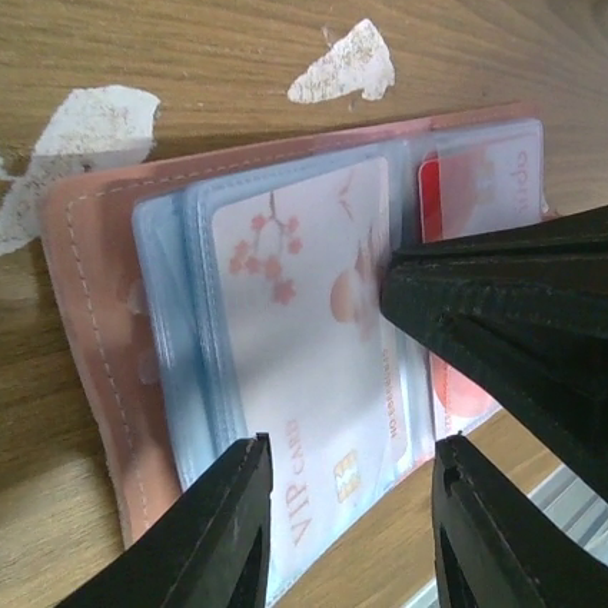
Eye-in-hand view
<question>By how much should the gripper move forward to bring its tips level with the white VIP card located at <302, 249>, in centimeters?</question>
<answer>3.6</answer>
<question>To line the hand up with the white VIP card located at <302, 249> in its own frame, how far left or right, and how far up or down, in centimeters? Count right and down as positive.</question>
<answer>-1.0, -2.6</answer>
